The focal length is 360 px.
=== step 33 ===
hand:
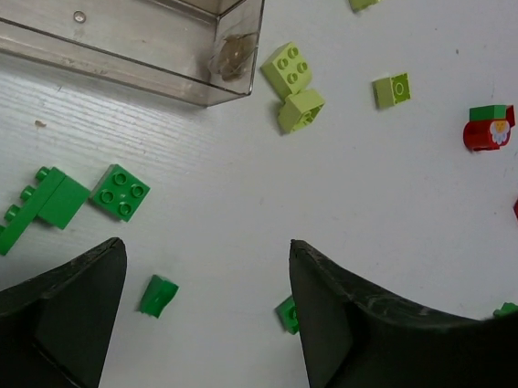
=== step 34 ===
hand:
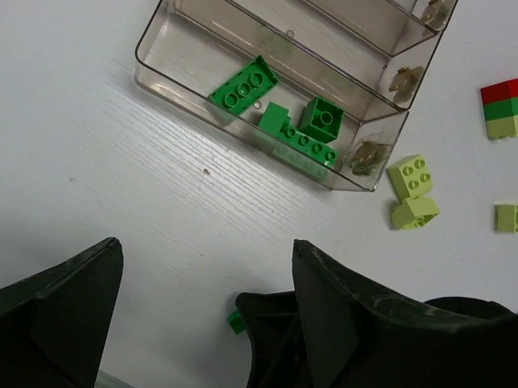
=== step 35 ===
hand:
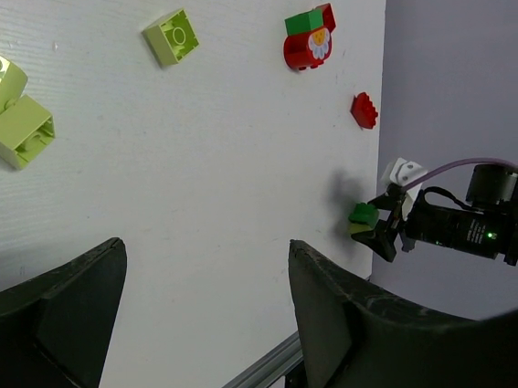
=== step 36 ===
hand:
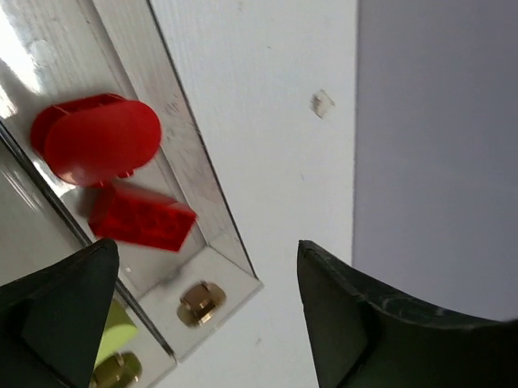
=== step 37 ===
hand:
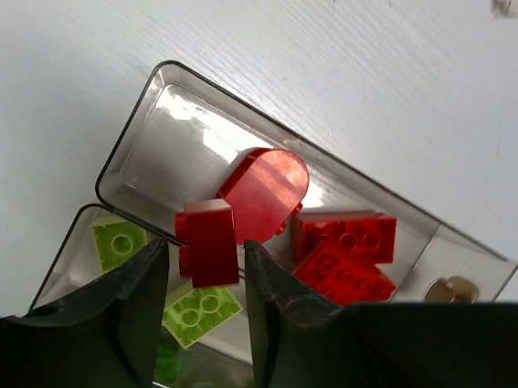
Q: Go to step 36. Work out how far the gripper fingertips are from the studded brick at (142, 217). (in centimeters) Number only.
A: 8.3
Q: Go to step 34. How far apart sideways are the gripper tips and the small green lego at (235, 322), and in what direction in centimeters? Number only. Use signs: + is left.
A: -2.1
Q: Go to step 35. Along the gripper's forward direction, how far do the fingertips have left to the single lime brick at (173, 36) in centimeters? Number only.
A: 20.1
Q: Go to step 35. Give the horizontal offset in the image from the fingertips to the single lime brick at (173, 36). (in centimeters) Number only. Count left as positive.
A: 3.2
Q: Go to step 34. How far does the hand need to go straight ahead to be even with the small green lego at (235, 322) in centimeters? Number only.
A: 5.1
